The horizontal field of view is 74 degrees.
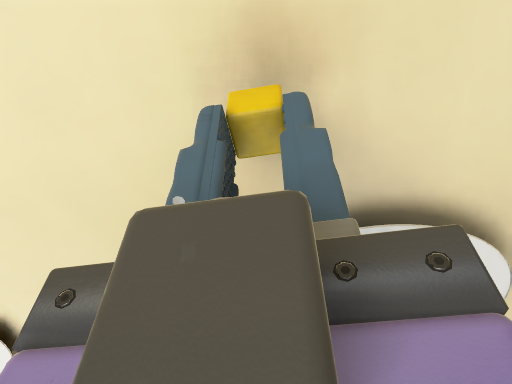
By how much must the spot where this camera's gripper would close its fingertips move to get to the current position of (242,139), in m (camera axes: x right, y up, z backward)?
(-0.007, -0.006, -0.003)

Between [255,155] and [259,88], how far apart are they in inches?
1.24

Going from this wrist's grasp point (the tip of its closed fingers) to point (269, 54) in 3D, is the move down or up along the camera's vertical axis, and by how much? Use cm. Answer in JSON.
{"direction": "up", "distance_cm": 4.1}

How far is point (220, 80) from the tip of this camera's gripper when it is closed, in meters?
0.05

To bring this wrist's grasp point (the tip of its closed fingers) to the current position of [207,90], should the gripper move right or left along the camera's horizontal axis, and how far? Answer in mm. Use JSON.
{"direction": "left", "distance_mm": 28}

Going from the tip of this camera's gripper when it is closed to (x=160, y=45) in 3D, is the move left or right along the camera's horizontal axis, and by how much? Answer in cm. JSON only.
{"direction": "left", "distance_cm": 4.9}

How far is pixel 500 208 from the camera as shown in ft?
0.85

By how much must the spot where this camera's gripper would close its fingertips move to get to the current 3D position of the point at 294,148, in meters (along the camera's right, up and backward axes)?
(0.012, -0.015, 0.039)

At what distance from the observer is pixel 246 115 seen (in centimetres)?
14.9

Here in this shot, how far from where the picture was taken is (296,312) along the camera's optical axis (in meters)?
0.04

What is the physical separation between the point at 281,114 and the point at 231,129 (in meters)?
0.02

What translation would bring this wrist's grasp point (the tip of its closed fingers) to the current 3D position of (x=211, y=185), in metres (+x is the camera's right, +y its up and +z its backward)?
(-0.015, -0.028, 0.045)

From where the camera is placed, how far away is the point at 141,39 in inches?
6.77

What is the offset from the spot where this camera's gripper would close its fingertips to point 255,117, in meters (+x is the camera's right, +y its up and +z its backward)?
(-0.001, 0.003, 0.005)

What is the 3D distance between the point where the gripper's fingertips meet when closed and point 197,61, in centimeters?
5.6

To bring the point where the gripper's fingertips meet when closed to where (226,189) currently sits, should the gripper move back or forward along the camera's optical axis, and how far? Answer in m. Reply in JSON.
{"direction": "back", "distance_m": 0.025}

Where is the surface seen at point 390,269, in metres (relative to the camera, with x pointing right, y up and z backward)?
(0.026, -0.015, -0.067)

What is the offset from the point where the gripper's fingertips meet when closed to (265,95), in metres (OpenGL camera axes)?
(0.004, 0.014, 0.000)

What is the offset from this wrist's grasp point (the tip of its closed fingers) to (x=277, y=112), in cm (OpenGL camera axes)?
(0.9, 0.4, 0.7)

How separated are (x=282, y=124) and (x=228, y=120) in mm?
24
